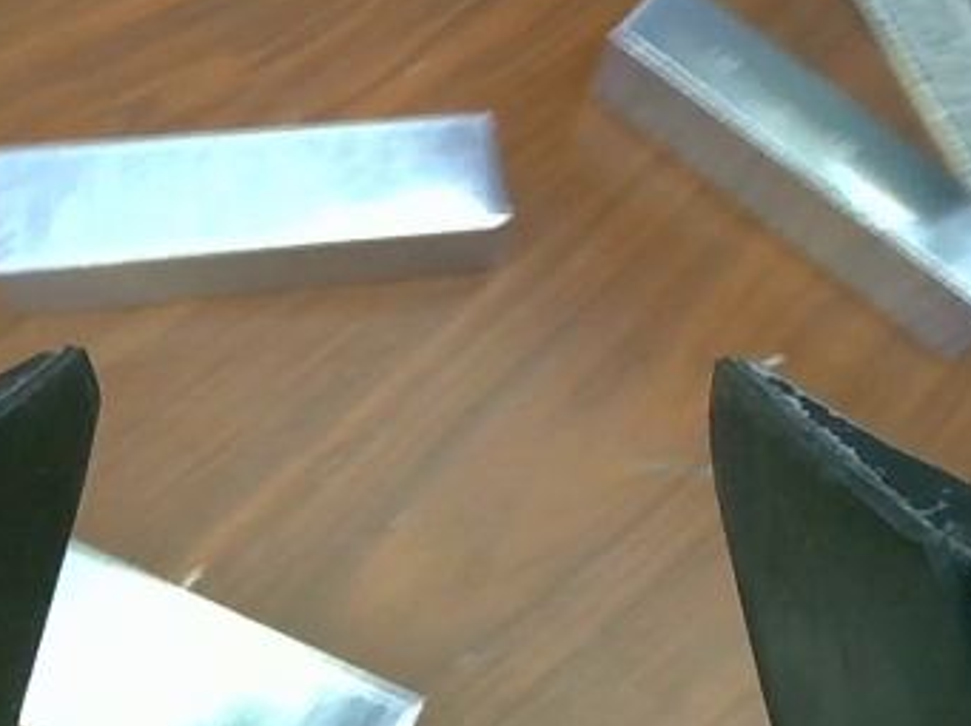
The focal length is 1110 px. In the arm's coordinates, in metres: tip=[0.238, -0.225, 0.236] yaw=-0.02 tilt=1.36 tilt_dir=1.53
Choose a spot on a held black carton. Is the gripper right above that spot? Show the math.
Held black carton: pixel (966, 9)
Spot straight below the gripper: (359, 634)
Gap right in the picture ≈ 0.179 m
Gap up in the picture ≈ 0.168 m
Picture right, in the arm's axes = (cos(yaw), sin(yaw)) = (cos(-0.02), sin(-0.02)) = (1.000, -0.020)
Picture up, in the arm's axes = (-sin(yaw), cos(yaw)) = (0.020, 1.000)
Move = gap right · picture right + gap up · picture up = 0.179 · (1.000, -0.020) + 0.168 · (0.020, 1.000) = (0.182, 0.164) m
New position = tip + move = (0.238, -0.225) + (0.182, 0.164) = (0.420, -0.061) m
Distance to move = √(0.182² + 0.164²) = 0.245 m
Lined up (within 0.02 m)? 0.245 ≥ 0.02, so no
